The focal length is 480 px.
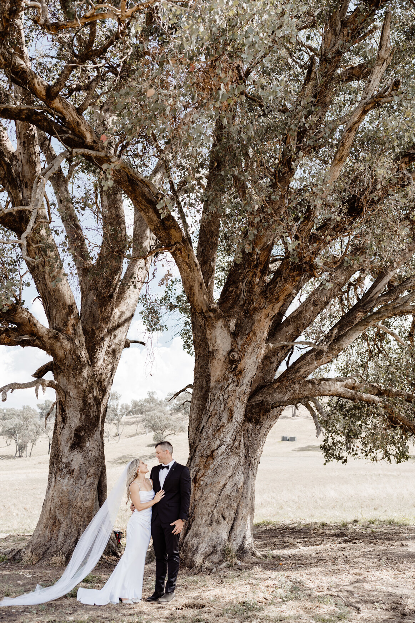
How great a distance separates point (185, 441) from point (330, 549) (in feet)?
167

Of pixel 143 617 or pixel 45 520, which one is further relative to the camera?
pixel 45 520

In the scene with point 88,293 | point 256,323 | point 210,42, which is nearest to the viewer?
point 210,42

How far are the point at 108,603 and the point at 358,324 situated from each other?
6.64 m

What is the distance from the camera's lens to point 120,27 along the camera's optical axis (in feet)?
21.5

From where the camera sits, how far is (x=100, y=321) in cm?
1043

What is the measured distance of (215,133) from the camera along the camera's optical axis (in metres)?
8.53

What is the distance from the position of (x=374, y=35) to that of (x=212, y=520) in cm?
1040

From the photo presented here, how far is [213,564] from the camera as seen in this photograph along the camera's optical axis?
7673mm

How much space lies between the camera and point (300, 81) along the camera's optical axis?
955 centimetres

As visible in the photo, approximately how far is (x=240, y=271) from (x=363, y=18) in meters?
5.08

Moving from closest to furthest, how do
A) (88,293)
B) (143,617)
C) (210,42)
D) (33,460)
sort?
(143,617), (210,42), (88,293), (33,460)

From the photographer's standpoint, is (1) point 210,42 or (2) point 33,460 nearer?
(1) point 210,42

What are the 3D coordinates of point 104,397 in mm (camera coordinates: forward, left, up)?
(10211, 2171, -1820)

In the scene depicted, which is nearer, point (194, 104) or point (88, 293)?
point (194, 104)

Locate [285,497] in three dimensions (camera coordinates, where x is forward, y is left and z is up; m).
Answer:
(20.99, -3.38, -8.10)

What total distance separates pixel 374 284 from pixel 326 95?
4.03 meters

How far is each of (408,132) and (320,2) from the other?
320 centimetres

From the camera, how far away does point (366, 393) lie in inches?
423

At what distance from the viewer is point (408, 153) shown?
9179mm

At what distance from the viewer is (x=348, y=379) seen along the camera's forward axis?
1010 centimetres

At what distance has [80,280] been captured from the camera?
10.8 meters

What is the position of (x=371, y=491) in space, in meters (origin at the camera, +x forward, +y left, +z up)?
(22.77, -7.75, -8.48)
